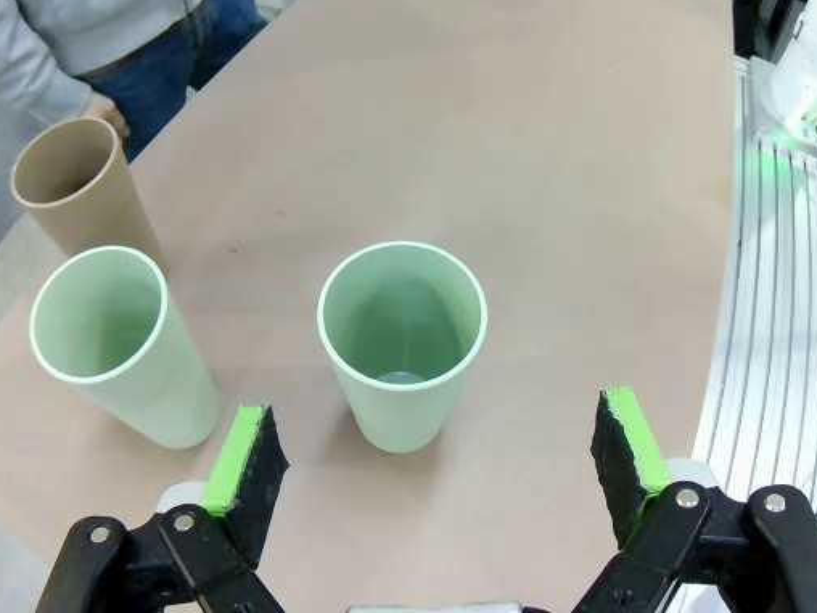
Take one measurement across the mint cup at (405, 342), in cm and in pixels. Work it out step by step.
Real size ≈ 8.3 cm
Endpoints: (337, 372), (486, 308)
Size in pixels = √((486 - 337)² + (372 - 308)²) = 162 px
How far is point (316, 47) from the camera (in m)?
0.692
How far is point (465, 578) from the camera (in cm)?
35.1
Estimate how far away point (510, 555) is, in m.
0.359
